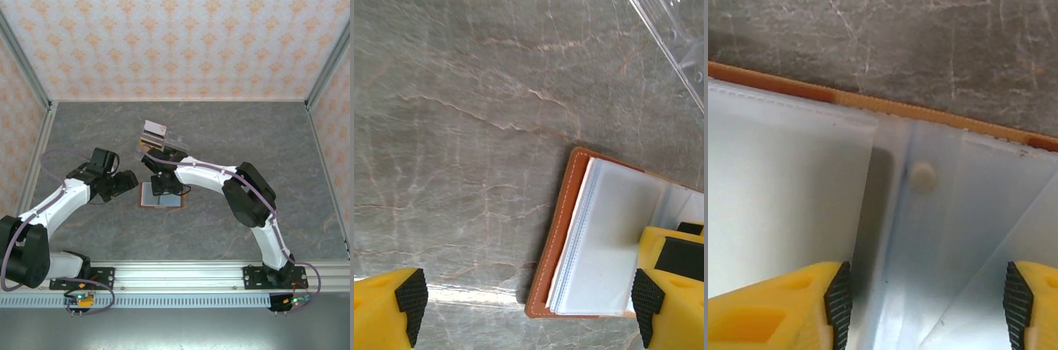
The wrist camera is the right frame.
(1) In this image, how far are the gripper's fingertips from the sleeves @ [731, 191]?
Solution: 51 mm
